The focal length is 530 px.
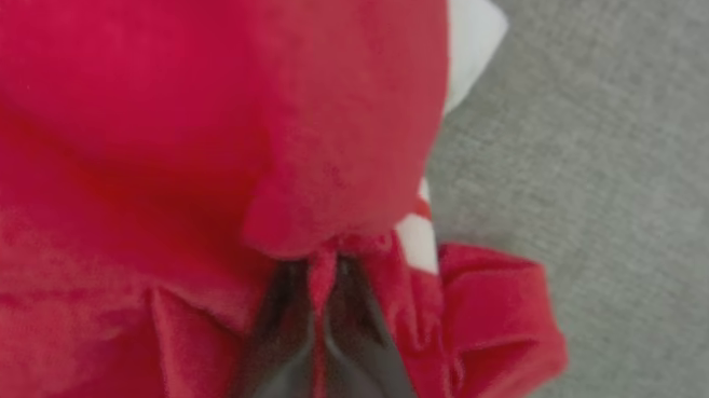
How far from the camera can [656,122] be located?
13.2 centimetres

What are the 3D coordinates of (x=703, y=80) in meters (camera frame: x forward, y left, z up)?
(0.135, -0.085, 0.029)

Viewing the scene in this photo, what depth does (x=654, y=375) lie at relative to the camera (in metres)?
0.14

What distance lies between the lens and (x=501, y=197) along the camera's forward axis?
12.0 centimetres

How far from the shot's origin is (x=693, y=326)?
145 millimetres

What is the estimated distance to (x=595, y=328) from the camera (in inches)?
5.25

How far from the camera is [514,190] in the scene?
121mm

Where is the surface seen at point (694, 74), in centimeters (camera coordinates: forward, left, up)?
(13.4, -8.2, 3.0)

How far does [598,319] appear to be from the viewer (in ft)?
0.44

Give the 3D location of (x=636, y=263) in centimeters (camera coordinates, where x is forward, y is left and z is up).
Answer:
(13.5, -7.0, -1.6)

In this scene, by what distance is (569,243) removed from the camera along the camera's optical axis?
12.7cm

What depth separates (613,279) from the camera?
0.438ft
